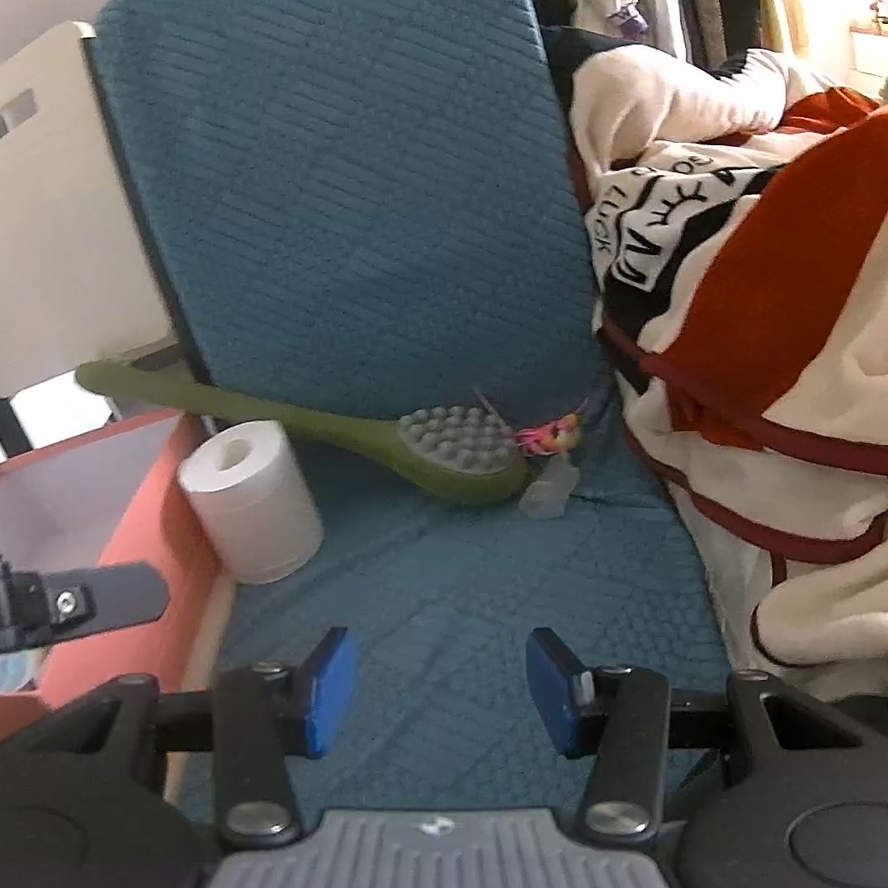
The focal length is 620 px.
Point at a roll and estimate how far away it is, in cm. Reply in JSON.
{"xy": [244, 482], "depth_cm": 44.7}
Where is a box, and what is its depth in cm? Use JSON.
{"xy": [97, 497], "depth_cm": 61.6}
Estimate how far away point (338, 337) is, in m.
0.519
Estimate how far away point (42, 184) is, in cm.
43.9
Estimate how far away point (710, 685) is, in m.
0.333
